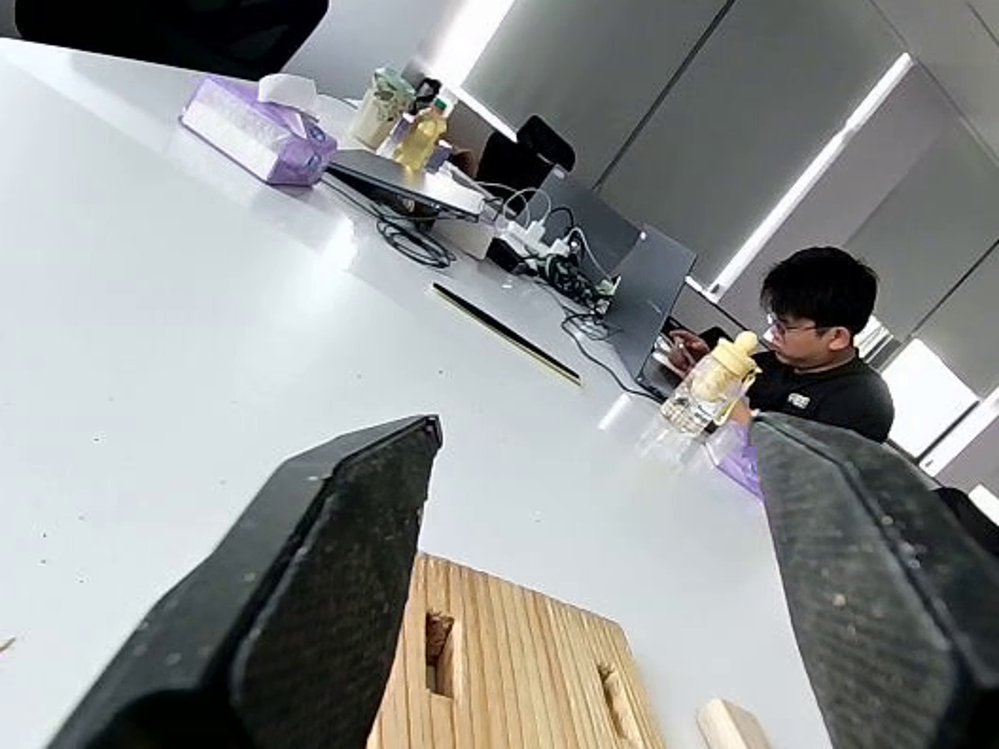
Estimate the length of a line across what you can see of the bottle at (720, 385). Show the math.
Actual span ≈ 8.0 cm
Endpoints: (694, 365), (736, 398)
Apparent span = √((736 − 694)² + (398 − 365)²) = 53 px
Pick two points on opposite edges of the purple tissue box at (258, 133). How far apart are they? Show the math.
Actual span ≈ 6.8 cm
Endpoints: (241, 163), (275, 104)
Apparent span = √((275 − 241)² + (163 − 104)²) = 68 px
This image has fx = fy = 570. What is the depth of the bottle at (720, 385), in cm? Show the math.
Distance = focal length × actual span ÷ apparent span = 570 × 8.0 ÷ 53 = 86.0 cm
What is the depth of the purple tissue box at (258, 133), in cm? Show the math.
Distance = focal length × actual span ÷ apparent span = 570 × 6.8 ÷ 68 = 57.0 cm
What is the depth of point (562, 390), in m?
0.668
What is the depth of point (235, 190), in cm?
50.7
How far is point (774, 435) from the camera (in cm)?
8.8
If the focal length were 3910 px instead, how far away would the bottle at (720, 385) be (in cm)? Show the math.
Distance = focal length × actual span ÷ apparent span = 3910 × 8.0 ÷ 53 = 590.2 cm
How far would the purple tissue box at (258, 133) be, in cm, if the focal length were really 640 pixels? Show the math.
Distance = focal length × actual span ÷ apparent span = 640 × 6.8 ÷ 68 = 64.0 cm
